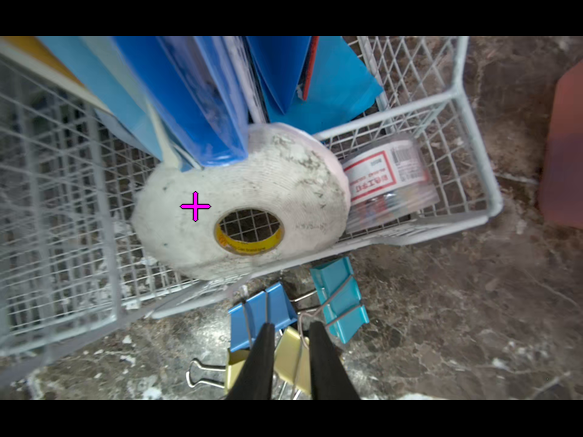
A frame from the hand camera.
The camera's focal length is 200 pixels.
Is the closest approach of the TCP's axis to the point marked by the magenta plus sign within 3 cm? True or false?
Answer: False.
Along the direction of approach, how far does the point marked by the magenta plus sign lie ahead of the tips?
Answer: 3.4 cm.
